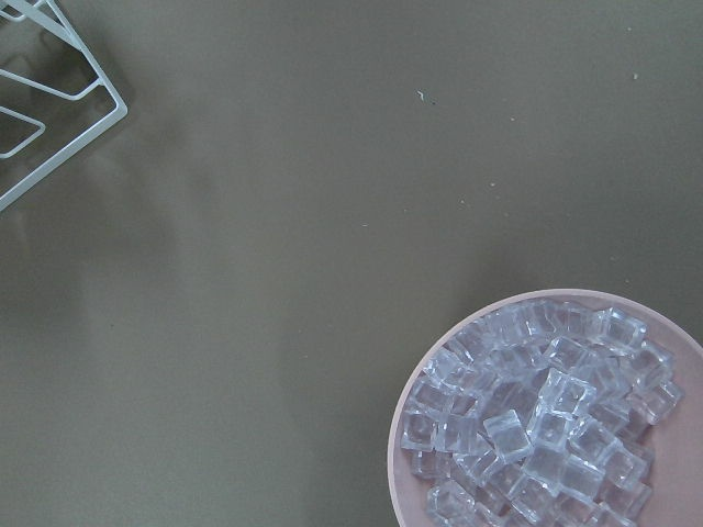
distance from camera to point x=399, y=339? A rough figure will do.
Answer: 39 centimetres
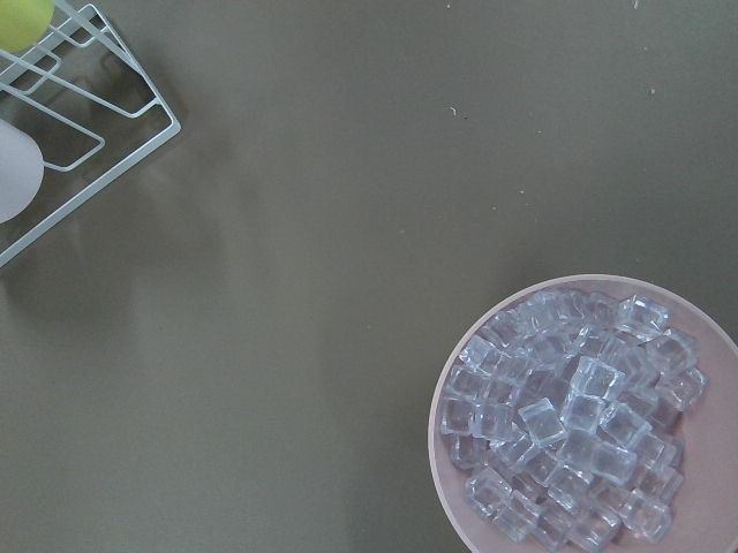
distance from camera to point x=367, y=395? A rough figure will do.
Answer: 42 centimetres
